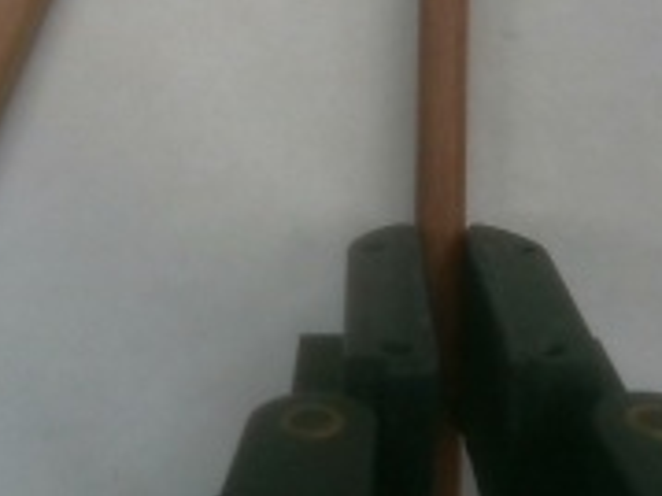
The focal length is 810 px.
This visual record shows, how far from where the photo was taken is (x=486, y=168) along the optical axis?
11.5 cm

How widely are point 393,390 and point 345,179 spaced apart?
0.171 feet

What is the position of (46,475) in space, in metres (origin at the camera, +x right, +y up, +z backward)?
(-0.042, -0.034, -0.123)

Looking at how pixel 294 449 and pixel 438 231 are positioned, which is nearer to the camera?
pixel 294 449

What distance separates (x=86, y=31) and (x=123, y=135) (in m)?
0.016

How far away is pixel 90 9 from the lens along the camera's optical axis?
0.382 feet

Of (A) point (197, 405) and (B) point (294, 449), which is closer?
(B) point (294, 449)

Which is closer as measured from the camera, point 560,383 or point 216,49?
point 560,383

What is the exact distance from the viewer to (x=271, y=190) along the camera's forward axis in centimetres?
11.7

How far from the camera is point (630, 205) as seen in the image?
114 mm

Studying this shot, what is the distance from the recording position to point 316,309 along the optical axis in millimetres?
118

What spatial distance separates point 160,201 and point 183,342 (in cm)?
2.1

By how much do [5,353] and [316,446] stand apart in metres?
0.076

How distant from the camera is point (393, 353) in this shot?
7.2 cm

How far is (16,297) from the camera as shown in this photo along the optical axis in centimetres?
12.1

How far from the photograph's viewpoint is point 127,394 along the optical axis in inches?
4.76

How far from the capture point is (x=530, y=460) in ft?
0.222

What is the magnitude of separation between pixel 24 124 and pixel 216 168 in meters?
0.029

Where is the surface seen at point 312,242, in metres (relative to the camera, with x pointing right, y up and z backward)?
(-0.003, 0.001, -0.117)

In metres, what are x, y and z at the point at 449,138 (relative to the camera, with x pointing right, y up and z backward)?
(0.016, 0.015, -0.110)

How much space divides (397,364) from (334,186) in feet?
0.165
